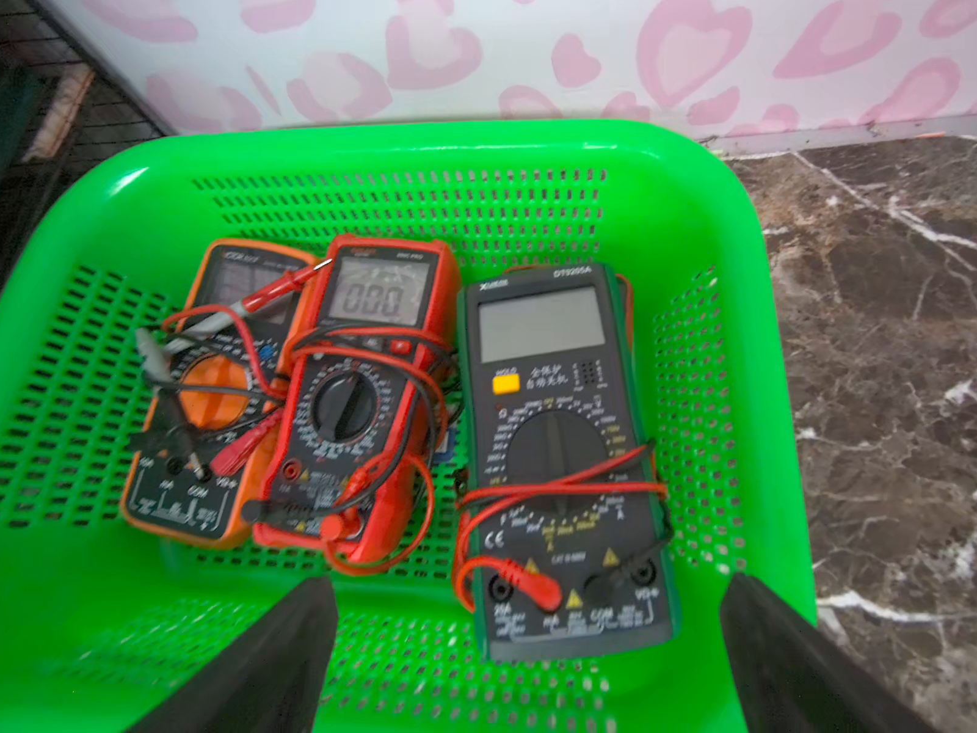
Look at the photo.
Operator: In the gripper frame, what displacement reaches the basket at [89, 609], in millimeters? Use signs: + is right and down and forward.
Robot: (-221, 106, 70)
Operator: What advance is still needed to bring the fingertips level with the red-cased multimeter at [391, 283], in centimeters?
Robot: 17.4
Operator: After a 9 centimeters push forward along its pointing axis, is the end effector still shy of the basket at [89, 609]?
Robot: no
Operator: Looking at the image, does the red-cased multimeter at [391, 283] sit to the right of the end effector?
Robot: no
